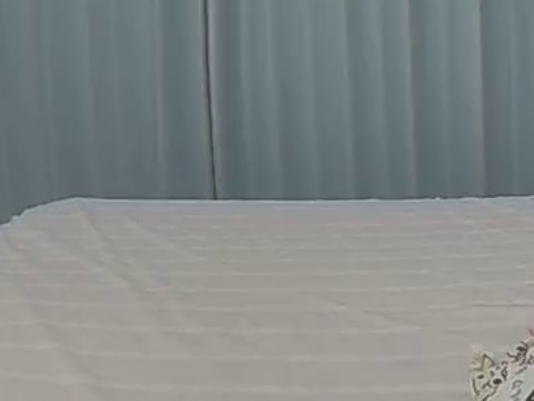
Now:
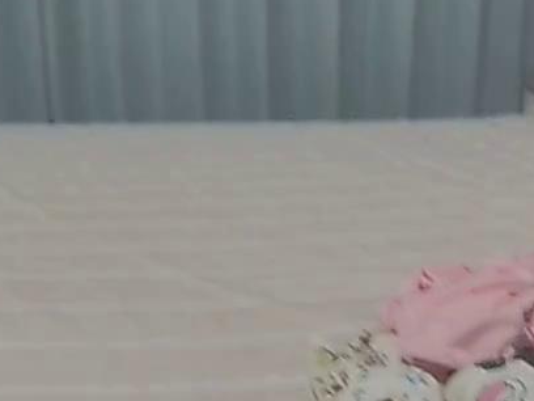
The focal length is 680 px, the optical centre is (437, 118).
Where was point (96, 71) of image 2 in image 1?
[257, 156]
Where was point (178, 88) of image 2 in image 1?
[334, 172]
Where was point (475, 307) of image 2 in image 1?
out of view
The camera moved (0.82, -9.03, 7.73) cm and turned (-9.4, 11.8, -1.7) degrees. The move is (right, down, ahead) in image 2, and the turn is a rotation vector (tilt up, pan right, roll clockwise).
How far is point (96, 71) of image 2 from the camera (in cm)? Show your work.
Same point in image 1: (257, 156)
Lens distortion: too large to triangulate
Estimated depth: about 169.0 cm
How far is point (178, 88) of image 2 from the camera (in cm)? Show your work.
Same point in image 1: (334, 172)
Lens distortion: too large to triangulate
Estimated depth: about 175.9 cm
